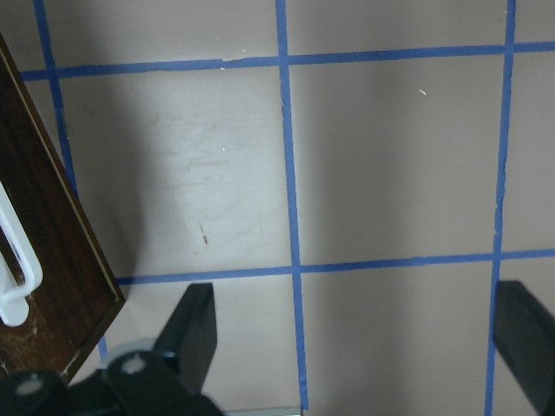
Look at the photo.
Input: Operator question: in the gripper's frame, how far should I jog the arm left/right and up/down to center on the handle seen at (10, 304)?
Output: You'd move 25.3 centimetres to the left and 9.7 centimetres down.
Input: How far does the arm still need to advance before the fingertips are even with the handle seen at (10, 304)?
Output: It's 17.5 centimetres.
